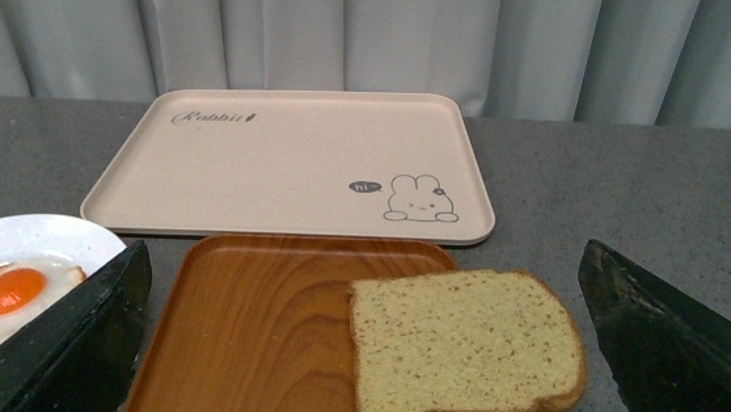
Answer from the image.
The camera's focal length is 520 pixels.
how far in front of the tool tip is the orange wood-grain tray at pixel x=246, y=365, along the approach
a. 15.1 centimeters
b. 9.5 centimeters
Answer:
a
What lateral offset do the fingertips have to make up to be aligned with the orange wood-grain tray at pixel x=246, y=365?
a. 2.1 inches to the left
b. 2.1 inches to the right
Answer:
a
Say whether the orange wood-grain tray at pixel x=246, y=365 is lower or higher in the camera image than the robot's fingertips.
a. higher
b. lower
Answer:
b
